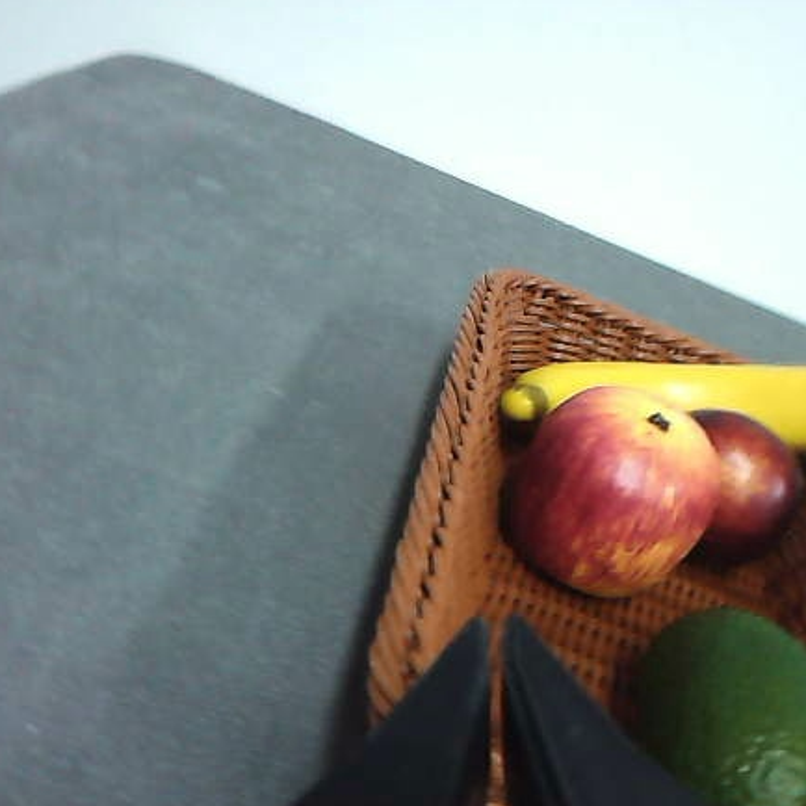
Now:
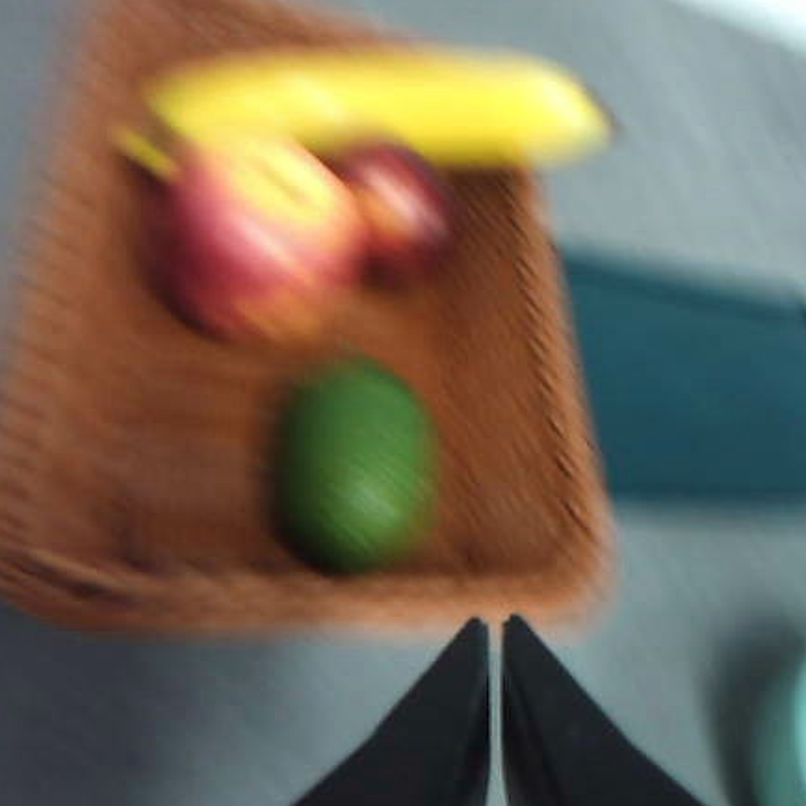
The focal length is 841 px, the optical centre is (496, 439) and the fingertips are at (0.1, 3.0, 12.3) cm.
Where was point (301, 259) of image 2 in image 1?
[664, 490]
